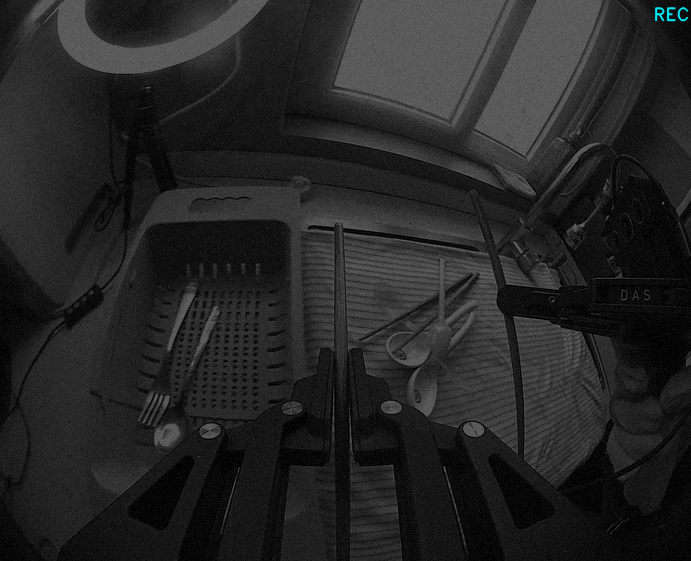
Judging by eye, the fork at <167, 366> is 0.215 m from the camera.
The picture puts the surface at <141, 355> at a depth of 0.203 m.
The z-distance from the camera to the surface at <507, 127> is 0.529 m.
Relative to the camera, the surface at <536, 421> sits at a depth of 0.239 m.
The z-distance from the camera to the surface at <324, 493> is 0.168 m.
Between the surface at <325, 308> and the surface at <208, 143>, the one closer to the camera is the surface at <325, 308>.
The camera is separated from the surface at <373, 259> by 0.325 m.
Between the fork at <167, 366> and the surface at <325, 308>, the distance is 0.176 m.
